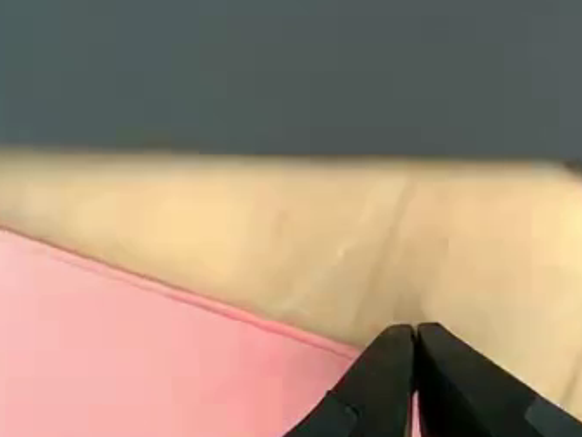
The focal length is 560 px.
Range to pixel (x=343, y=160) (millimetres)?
approx. 100 mm
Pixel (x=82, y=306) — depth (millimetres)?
approx. 104 mm
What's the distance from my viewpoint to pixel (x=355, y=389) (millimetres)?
approx. 71 mm
